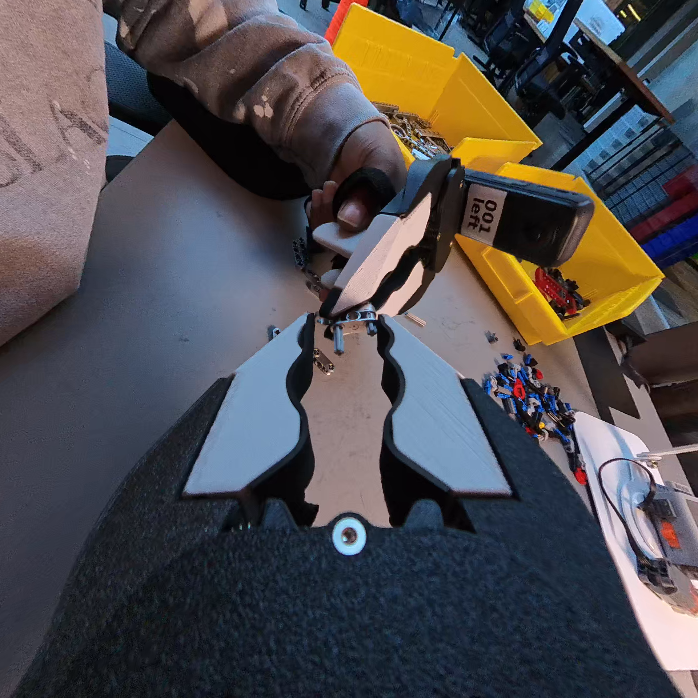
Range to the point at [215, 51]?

roughly 23.5 centimetres

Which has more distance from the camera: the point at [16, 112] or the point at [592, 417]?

the point at [592, 417]

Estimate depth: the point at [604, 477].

roughly 32.6 centimetres

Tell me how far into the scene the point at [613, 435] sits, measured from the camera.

roughly 37.5 centimetres

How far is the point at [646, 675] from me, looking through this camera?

roughly 4.1 centimetres

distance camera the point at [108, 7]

roughly 22.9 centimetres

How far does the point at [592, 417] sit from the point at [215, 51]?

roughly 54.3 centimetres

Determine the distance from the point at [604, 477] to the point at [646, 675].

roughly 38.7 centimetres

